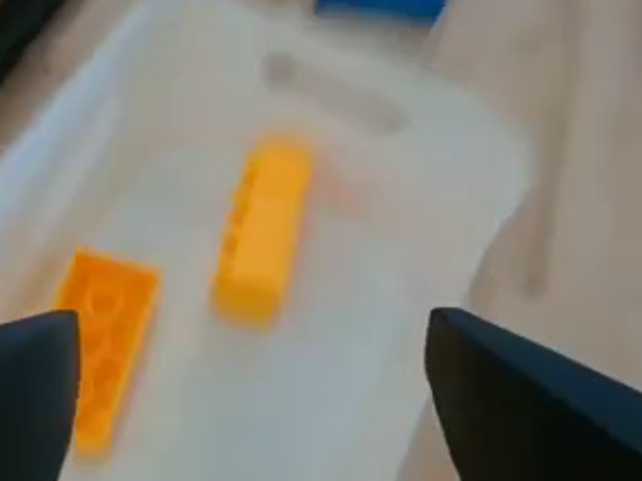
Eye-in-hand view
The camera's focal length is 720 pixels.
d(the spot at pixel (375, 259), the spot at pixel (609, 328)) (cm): 10.0
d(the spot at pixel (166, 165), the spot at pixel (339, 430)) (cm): 12.1
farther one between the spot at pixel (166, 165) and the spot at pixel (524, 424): spot at pixel (166, 165)
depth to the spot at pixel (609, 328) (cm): 32.0
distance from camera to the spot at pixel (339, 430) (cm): 26.2
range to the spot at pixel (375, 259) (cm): 30.1
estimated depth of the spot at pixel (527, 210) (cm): 34.0
